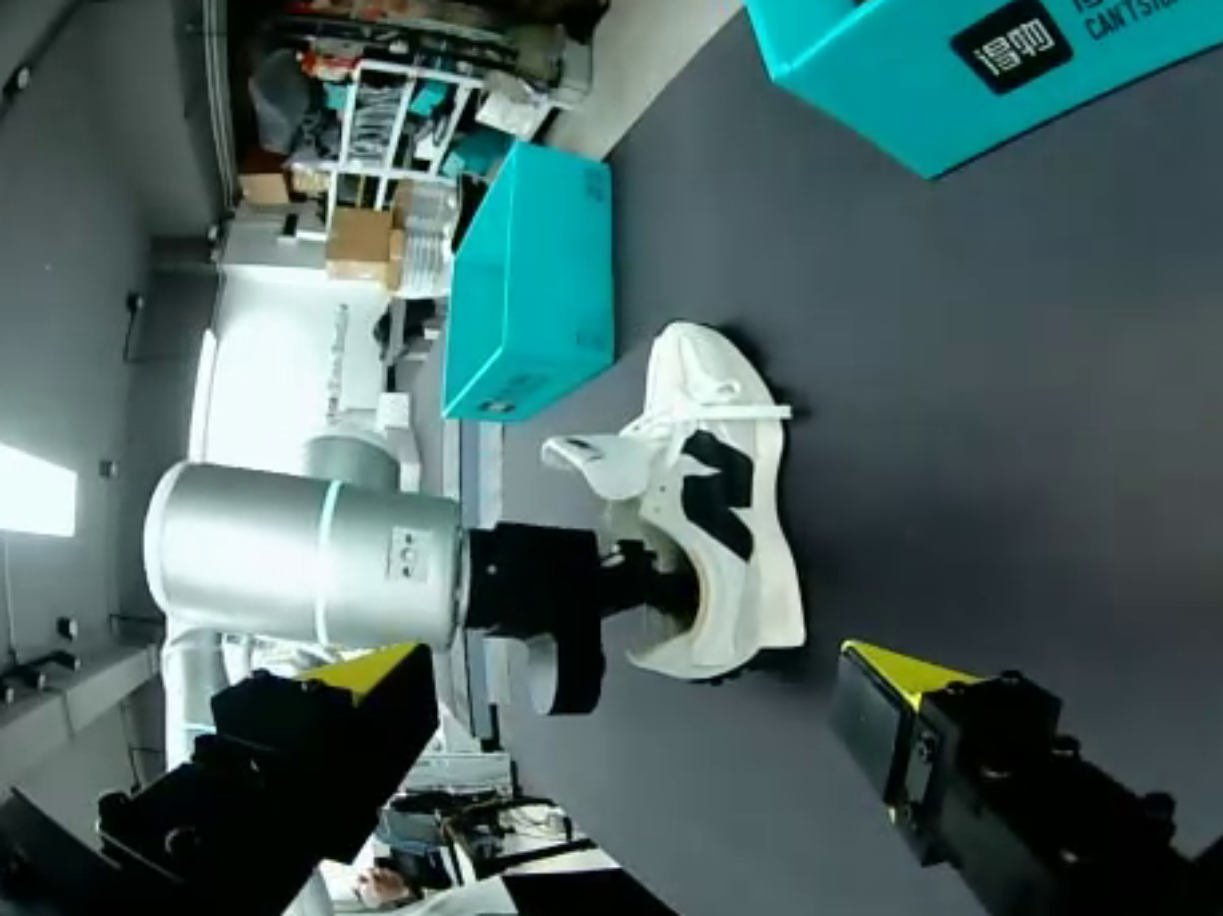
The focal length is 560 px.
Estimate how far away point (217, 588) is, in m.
0.234
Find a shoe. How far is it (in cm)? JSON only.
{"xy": [687, 482], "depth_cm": 39.2}
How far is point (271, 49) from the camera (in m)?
2.097
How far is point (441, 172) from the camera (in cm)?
366.2
